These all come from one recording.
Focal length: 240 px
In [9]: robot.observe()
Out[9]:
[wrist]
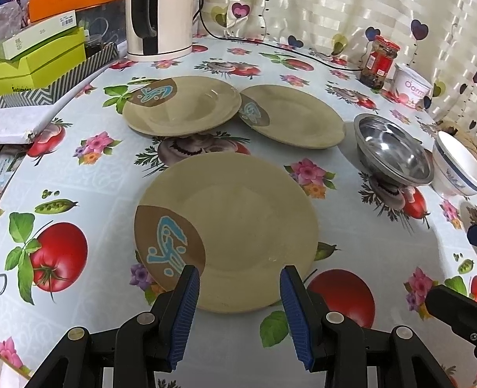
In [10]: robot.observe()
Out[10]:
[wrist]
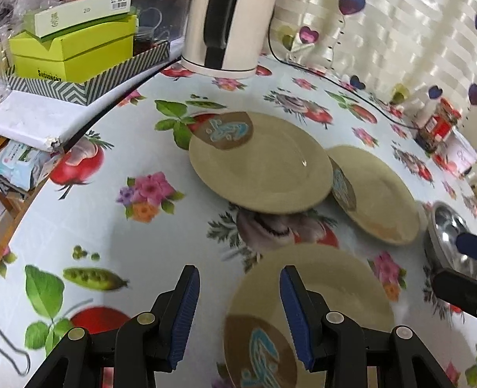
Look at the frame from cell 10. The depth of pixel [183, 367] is 0.124 meters.
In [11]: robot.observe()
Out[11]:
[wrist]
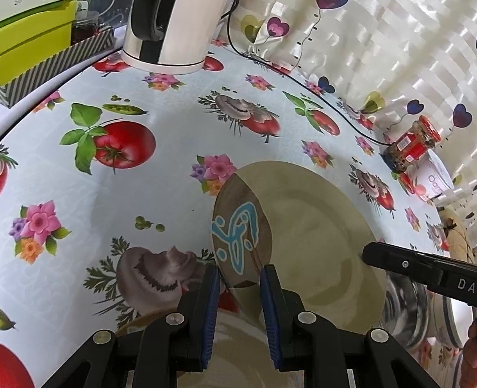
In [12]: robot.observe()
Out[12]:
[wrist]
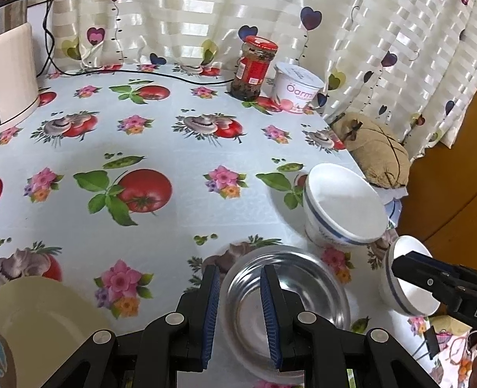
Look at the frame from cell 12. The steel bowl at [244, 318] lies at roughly 0.206 meters from the camera.
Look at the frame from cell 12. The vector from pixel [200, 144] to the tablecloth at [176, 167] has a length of 0.064 meters.
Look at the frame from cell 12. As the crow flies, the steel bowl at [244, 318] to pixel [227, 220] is 0.112 meters.
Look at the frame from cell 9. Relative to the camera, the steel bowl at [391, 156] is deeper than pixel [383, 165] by 0.069 meters.
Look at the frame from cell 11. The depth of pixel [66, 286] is 0.134 meters.
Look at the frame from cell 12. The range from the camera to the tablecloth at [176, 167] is 0.305 meters.
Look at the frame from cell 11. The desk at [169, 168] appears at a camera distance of 0.226 meters.
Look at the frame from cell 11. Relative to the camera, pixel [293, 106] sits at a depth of 0.399 meters.
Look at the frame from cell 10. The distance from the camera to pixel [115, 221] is 0.180 meters.
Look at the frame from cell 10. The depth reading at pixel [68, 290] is 0.135 meters.
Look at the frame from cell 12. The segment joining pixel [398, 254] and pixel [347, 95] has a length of 0.564 meters.
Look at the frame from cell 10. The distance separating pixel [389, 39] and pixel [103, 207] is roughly 0.639 meters.
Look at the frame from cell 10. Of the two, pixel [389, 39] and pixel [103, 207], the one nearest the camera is pixel [103, 207].
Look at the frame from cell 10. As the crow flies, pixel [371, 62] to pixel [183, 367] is 0.650 meters.
